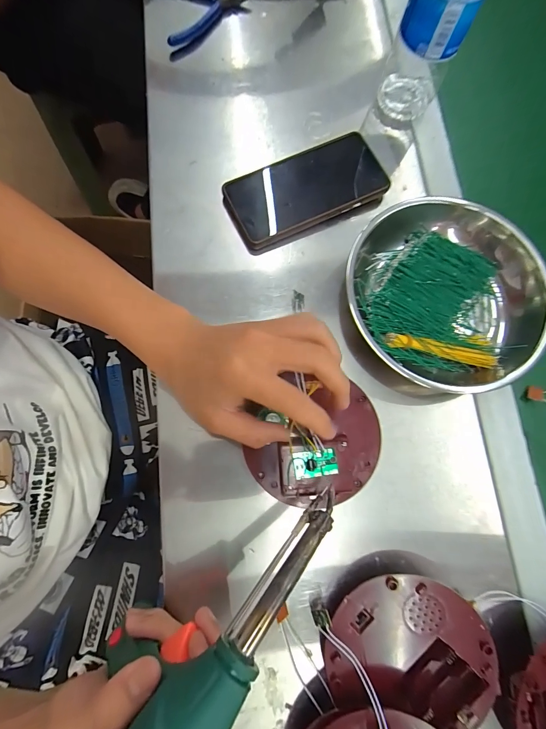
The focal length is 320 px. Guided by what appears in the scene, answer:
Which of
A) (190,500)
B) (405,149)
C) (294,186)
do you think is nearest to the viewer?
(294,186)

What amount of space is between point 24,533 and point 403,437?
0.357 m

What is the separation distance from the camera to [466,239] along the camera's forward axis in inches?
11.94

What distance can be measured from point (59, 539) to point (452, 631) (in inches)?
14.55

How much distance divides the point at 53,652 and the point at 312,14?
0.861m

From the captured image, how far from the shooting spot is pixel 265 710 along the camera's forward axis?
237mm

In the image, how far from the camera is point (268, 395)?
0.711 feet

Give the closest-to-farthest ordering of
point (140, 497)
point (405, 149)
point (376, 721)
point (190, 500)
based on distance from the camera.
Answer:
point (376, 721)
point (405, 149)
point (140, 497)
point (190, 500)

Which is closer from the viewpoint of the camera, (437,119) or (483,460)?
(483,460)

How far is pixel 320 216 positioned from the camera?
335 millimetres

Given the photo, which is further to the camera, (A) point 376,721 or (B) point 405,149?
(B) point 405,149

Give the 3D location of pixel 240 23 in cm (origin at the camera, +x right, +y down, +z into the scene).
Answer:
(-3.9, -42.1, 42.7)

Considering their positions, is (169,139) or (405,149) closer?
(169,139)

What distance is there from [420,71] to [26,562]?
60.9cm

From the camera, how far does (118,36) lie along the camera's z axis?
2.175ft

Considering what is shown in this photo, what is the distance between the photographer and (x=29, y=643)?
340mm

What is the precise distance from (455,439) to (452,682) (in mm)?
186

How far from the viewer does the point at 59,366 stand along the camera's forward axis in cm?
37.4

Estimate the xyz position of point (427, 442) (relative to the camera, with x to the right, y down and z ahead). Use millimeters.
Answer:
(142, 73, 288)

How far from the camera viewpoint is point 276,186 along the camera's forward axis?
0.332 meters

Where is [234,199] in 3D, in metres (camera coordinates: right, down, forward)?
(-0.038, -0.166, 0.341)

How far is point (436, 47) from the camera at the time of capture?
0.312m

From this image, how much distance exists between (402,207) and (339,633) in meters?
0.372
